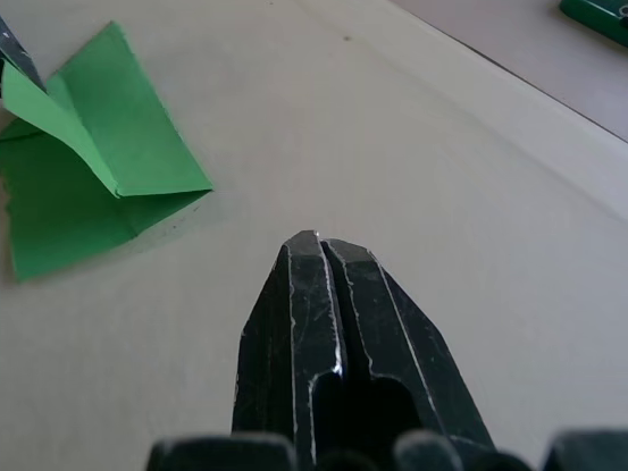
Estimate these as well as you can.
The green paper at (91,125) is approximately 6.7 centimetres in width.
